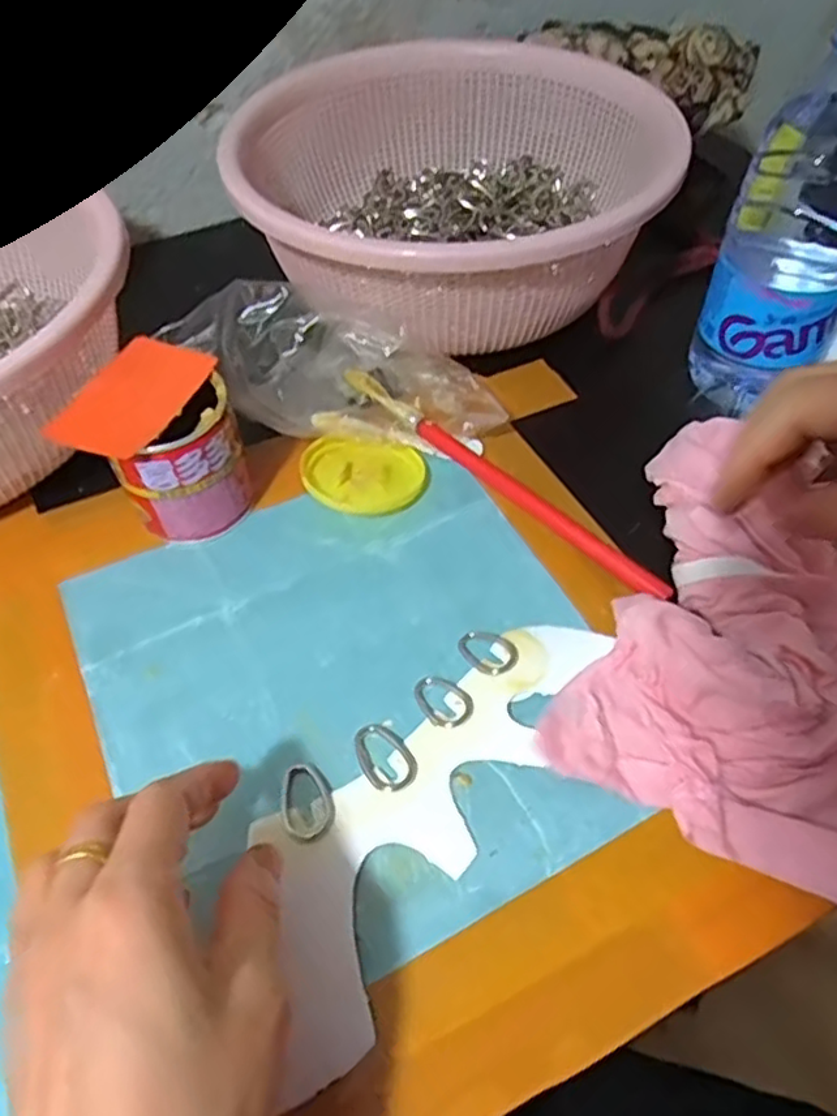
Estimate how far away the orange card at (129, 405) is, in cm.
36.5
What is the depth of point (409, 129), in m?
0.447
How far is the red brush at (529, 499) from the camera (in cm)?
40.0
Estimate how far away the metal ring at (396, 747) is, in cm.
32.0
